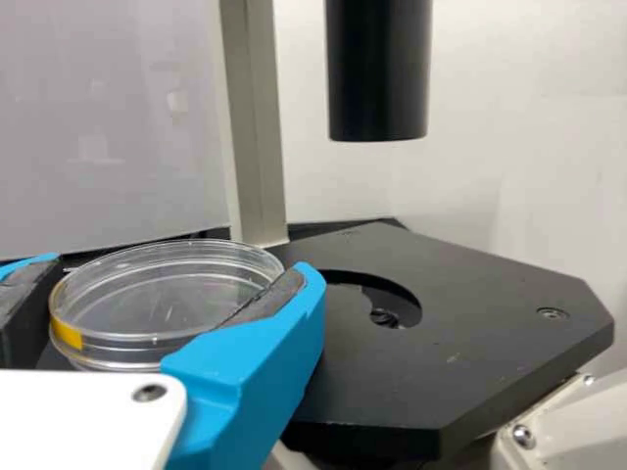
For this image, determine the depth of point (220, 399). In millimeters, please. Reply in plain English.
Point (220, 399) appears at a camera distance of 70 mm.
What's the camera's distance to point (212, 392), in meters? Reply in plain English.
The distance between the lens and point (212, 392) is 0.070 m.
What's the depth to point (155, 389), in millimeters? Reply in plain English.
Seen from the camera, point (155, 389) lies at a depth of 66 mm.
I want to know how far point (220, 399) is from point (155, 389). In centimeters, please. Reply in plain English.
Straight-line distance, point (220, 399) to point (155, 389): 1.0 cm.
